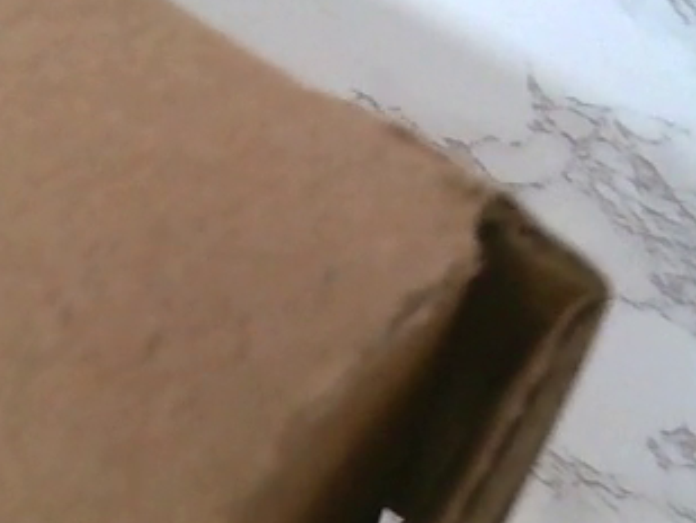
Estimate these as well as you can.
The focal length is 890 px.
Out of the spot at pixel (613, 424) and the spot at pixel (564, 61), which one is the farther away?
The spot at pixel (564, 61).

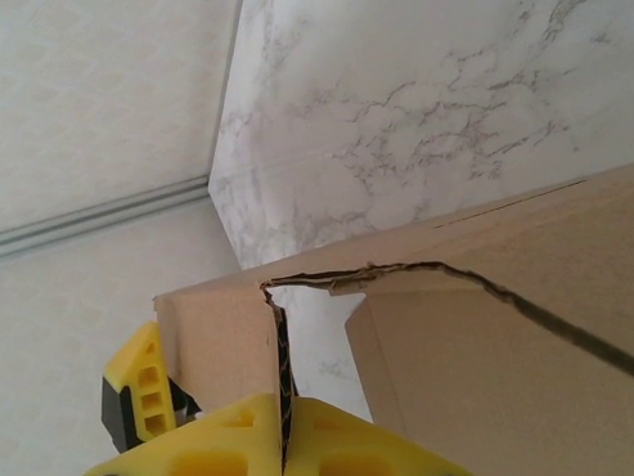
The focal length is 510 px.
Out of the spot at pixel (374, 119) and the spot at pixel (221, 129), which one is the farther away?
The spot at pixel (221, 129).

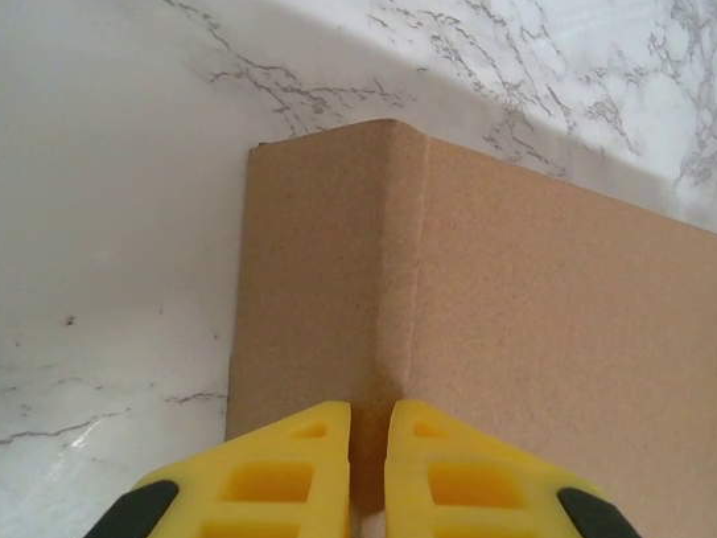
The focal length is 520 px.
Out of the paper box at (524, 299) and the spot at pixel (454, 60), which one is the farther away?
The spot at pixel (454, 60).

